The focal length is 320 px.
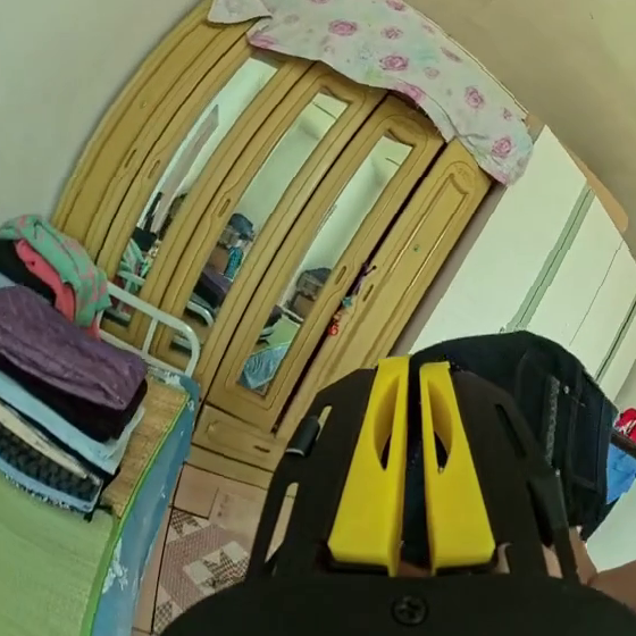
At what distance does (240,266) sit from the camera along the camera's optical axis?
227.8cm

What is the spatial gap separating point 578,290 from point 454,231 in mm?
1454

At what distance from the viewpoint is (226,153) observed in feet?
6.599

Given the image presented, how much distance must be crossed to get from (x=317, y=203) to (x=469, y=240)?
1117 millimetres

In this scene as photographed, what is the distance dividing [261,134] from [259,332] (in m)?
1.344

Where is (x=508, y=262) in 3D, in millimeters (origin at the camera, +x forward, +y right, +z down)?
(2169, 1428, -473)

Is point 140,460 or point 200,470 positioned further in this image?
point 200,470

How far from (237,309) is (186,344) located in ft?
1.429

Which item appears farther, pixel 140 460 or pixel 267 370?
pixel 267 370

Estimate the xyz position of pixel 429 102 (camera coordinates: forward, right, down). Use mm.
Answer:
(1821, 630, -1467)

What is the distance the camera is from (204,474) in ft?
7.822

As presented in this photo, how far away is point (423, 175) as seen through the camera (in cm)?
209.2

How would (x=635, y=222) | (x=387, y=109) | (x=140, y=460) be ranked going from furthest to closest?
(x=635, y=222), (x=387, y=109), (x=140, y=460)

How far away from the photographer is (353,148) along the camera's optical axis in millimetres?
2084

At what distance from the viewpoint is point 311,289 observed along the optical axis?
2278 mm

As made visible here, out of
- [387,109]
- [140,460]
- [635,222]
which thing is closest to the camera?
[140,460]

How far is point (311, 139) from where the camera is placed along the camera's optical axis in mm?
2122

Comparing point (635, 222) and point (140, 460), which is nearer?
point (140, 460)

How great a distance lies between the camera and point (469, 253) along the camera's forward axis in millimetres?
2109

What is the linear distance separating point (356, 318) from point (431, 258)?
703 millimetres

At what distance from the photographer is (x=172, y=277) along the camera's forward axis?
2.184 m

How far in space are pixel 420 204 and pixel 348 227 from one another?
530 millimetres

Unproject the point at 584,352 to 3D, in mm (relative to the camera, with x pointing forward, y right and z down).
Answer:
(2512, 2708, 277)
